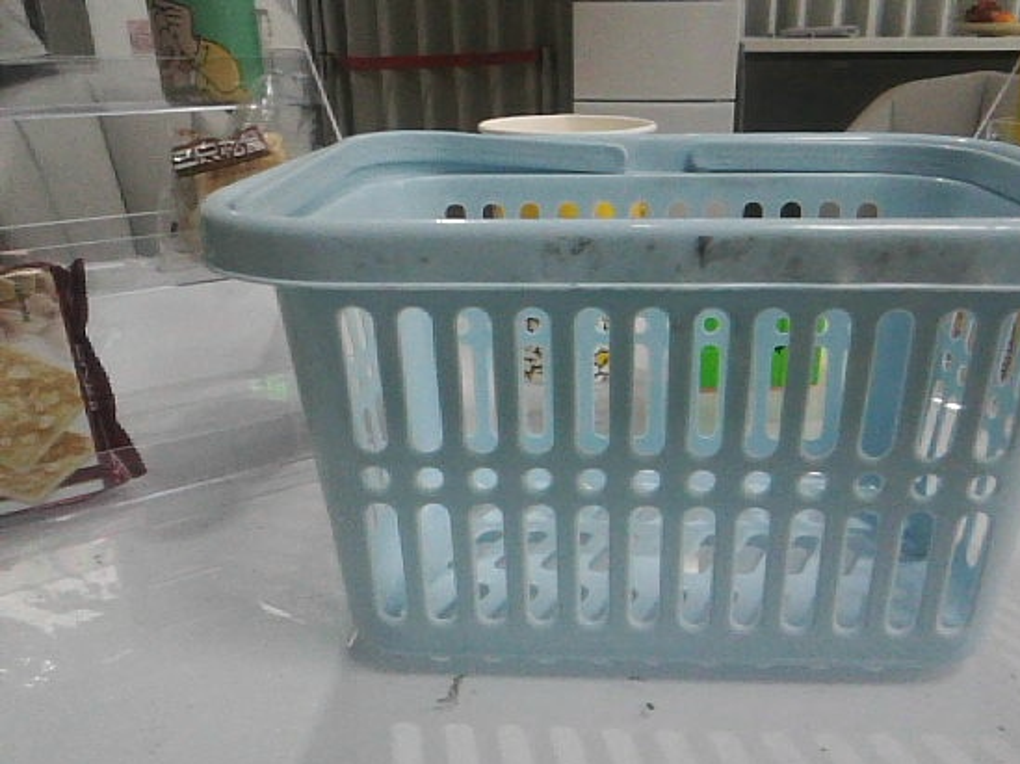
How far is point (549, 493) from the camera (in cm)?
32.2
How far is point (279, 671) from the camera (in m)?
0.37
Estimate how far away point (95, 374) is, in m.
0.49
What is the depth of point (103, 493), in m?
0.49
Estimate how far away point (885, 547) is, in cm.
32.6
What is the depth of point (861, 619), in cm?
34.3
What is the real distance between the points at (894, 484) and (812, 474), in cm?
2.9
